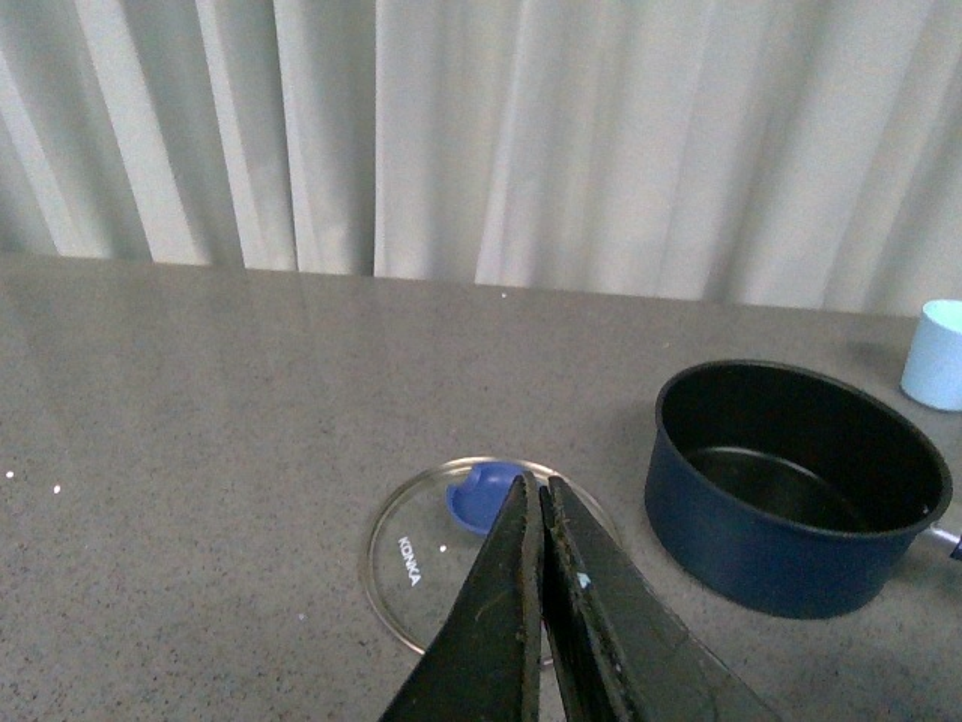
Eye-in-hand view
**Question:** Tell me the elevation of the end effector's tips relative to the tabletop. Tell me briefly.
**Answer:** I'd estimate 9.4 inches.

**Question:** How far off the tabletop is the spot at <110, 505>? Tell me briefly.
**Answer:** It's 0.0 inches up.

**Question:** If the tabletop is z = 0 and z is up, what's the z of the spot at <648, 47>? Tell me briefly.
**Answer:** Its height is 10.8 inches.

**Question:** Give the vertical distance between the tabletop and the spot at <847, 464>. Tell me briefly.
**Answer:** It's 1.3 inches up.

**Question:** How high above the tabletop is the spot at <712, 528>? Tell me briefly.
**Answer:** Its height is 2.0 inches.

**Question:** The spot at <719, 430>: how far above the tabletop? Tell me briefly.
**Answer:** It's 0.9 inches up.

